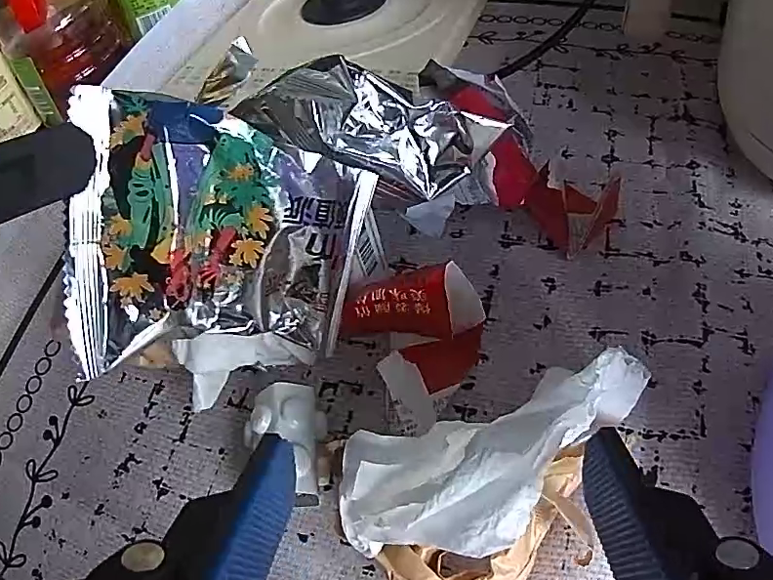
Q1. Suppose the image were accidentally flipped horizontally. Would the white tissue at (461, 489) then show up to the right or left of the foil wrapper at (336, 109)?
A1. Left

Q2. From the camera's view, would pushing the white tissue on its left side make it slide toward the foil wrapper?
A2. No

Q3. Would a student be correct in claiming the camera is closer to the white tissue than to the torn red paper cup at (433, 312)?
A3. Yes

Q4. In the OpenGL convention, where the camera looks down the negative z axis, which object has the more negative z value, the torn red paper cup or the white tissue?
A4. The torn red paper cup

